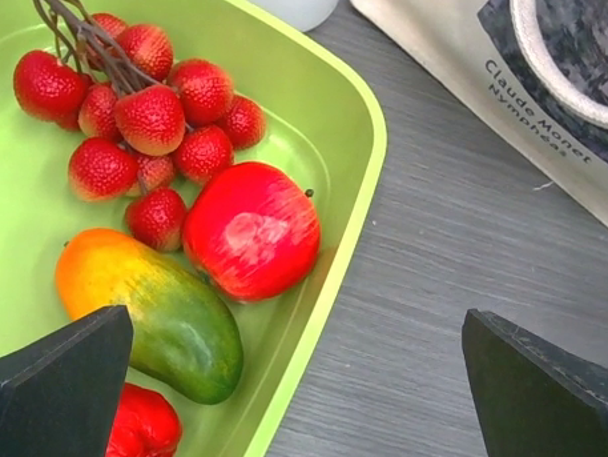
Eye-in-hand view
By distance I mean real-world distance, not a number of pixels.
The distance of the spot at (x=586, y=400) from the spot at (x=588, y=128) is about 34 centimetres.
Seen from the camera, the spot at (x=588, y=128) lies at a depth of 38 centimetres.
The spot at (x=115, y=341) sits 14 centimetres from the camera.
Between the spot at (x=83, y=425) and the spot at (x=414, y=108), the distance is 41 centimetres.
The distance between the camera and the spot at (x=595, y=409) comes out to 8 centimetres.
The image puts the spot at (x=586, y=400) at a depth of 8 centimetres.
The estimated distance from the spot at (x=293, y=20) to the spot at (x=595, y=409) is 41 centimetres.
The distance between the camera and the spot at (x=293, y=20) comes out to 45 centimetres.
